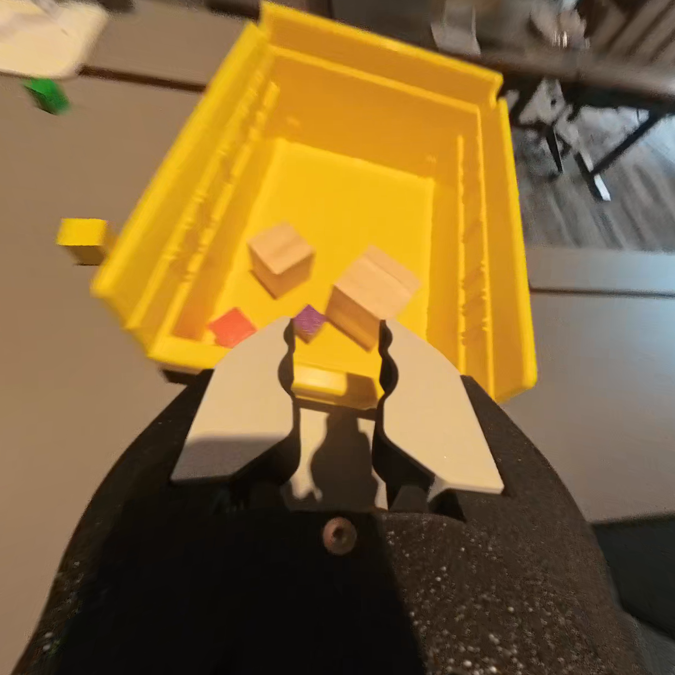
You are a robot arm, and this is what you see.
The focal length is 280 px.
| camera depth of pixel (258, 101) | 9.7 inches |
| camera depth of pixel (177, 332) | 7.2 inches |
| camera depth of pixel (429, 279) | 11.0 inches |
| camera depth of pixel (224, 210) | 8.5 inches |
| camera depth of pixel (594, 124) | 102.5 inches |
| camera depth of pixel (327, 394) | 7.1 inches |
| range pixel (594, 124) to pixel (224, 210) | 153.3 inches |
